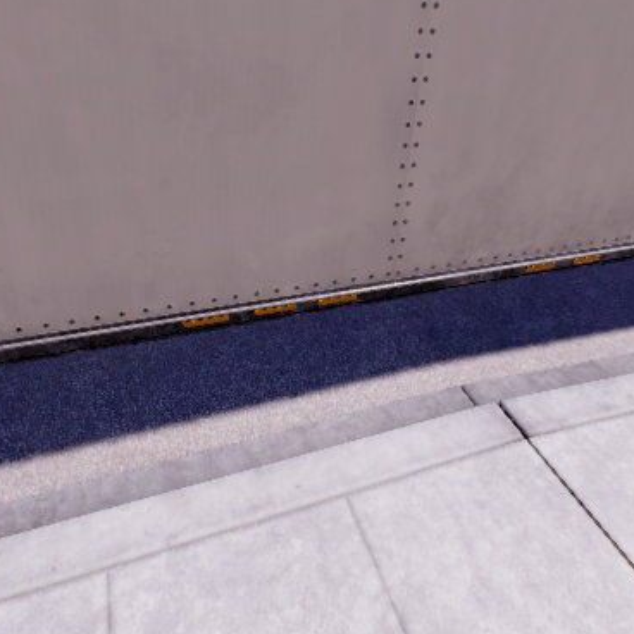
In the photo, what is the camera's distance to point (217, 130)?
255cm

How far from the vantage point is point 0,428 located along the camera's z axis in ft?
13.1

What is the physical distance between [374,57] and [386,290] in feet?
4.70

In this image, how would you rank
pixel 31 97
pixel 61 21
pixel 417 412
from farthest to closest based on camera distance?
pixel 417 412, pixel 31 97, pixel 61 21

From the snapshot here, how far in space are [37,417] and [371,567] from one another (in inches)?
99.6

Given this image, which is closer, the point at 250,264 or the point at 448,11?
the point at 448,11

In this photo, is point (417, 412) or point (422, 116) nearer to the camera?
point (422, 116)

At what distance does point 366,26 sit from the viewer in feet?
8.10

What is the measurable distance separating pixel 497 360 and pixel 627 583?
6.62 ft

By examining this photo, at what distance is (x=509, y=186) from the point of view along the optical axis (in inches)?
132

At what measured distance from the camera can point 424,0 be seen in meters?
2.48

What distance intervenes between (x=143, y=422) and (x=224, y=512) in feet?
3.81

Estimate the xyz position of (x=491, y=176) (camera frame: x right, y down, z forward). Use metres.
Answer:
(1.07, -0.87, 3.25)

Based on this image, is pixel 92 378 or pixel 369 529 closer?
pixel 369 529

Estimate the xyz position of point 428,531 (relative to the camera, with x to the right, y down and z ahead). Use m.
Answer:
(0.60, 1.12, 3.14)

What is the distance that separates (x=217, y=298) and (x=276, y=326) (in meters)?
1.82

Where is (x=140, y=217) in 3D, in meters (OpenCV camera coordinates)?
(-0.86, -0.50, 2.69)

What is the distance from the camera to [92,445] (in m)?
3.88

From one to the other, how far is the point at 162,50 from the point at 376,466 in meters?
2.54

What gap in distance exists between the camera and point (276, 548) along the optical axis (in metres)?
3.05

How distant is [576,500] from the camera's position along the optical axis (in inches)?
130

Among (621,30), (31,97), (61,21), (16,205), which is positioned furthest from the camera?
(621,30)

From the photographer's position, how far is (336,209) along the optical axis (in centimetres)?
303
